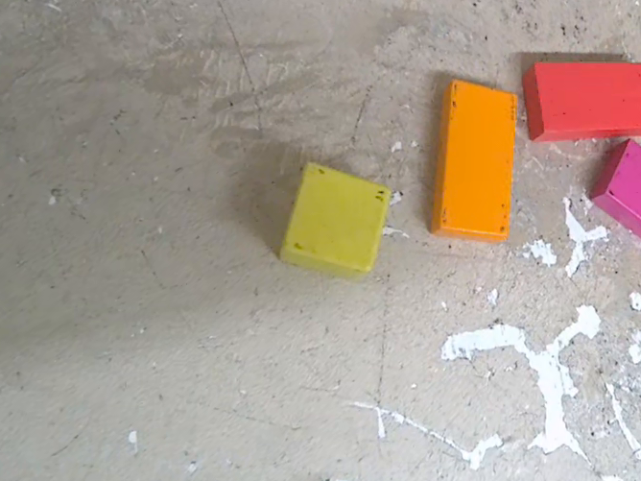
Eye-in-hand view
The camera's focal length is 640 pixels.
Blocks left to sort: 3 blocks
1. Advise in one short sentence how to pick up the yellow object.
Line the gripper up with two opposite sides and close it gently before lifting.
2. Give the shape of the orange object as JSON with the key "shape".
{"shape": "rectangular block"}
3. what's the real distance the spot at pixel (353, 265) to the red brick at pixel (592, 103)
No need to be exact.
12 cm
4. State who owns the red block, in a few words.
Can't tell from the photo.
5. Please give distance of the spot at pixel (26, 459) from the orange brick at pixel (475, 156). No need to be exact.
17 cm
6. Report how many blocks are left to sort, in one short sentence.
There are 3 blocks left to sort.
